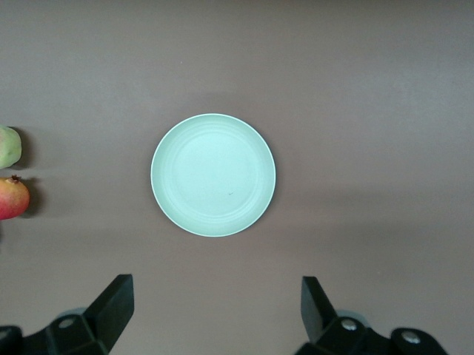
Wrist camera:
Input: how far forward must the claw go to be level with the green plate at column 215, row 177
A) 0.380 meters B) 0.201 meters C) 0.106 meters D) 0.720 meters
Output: A
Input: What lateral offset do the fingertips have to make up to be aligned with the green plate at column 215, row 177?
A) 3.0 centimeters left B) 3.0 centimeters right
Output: A
